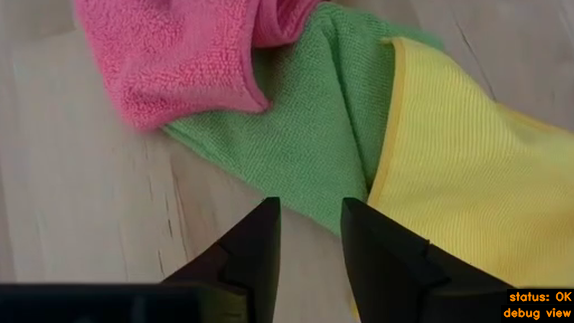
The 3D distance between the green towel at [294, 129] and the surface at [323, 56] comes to 4.5 cm.
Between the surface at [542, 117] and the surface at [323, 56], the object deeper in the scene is the surface at [542, 117].
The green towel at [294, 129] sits 21.1 cm from the camera.
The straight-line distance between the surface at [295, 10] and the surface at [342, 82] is 4.8 cm.
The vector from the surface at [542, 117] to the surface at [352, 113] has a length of 13.4 cm.
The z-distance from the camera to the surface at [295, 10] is 19.8 cm.
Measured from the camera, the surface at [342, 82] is 20.9 cm away.
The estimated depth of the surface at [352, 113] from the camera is 20.8 cm.
